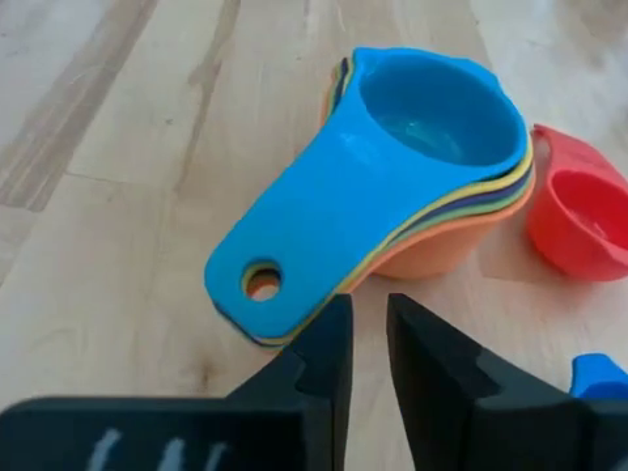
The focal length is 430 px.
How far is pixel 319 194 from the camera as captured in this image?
0.112m

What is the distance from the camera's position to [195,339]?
147 mm

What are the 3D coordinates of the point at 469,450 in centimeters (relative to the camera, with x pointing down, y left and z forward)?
(3.0, -2.1, 5.8)

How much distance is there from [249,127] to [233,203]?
5.0 centimetres

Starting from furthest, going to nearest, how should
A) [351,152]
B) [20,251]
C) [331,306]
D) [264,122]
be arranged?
[264,122] → [20,251] → [351,152] → [331,306]

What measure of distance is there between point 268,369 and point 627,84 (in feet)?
1.340

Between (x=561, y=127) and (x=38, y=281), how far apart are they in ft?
1.005

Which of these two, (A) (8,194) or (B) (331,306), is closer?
(B) (331,306)

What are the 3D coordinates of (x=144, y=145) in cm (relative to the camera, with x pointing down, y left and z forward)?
(-4.0, 7.6, 19.3)

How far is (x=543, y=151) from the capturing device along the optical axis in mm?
252

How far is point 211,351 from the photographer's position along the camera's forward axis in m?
0.145

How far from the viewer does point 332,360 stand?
0.069m

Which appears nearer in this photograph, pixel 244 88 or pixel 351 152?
pixel 351 152

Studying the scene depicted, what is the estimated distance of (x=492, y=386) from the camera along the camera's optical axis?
0.195 feet

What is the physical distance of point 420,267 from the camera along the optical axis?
6.71 inches

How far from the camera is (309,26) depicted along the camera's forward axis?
28.3 centimetres

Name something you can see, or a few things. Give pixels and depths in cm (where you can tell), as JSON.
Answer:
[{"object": "wooden table", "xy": [64, 196], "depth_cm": 16.9}, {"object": "red cup", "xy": [593, 224]}]
